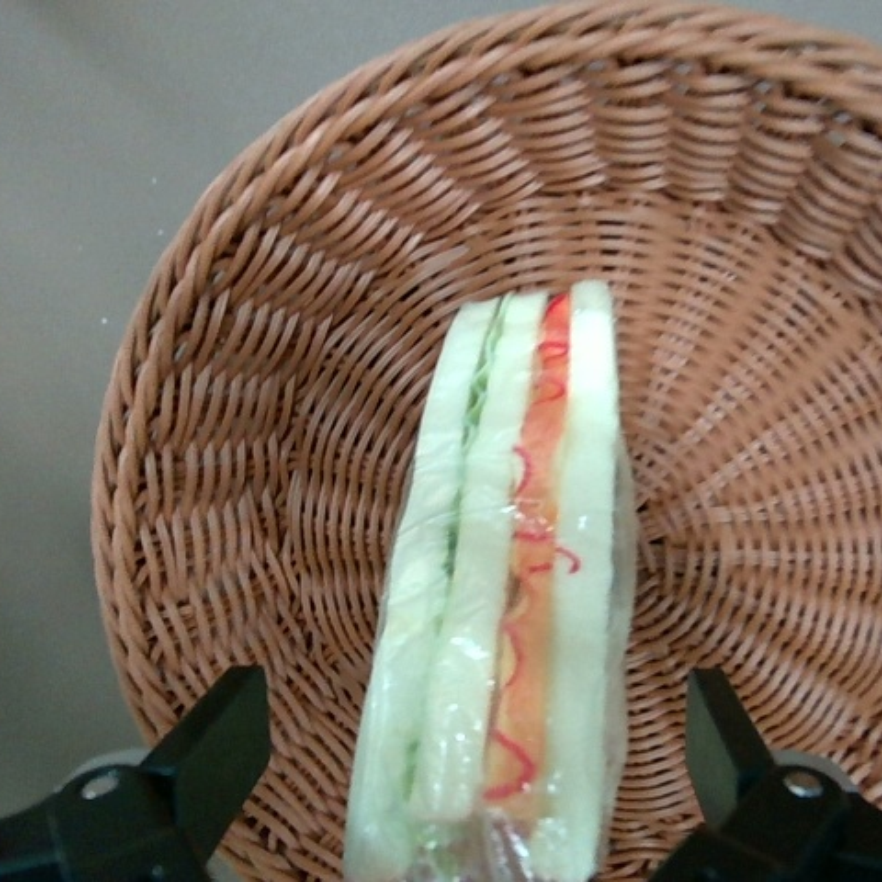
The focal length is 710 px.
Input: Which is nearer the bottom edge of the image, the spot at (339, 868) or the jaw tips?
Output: The spot at (339, 868)
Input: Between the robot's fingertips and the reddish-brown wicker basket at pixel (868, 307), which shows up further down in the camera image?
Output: The robot's fingertips
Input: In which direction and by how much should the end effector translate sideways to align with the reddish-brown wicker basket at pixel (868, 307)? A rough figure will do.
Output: Right: 4 inches
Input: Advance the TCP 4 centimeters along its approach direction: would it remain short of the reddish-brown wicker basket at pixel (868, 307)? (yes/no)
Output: Yes
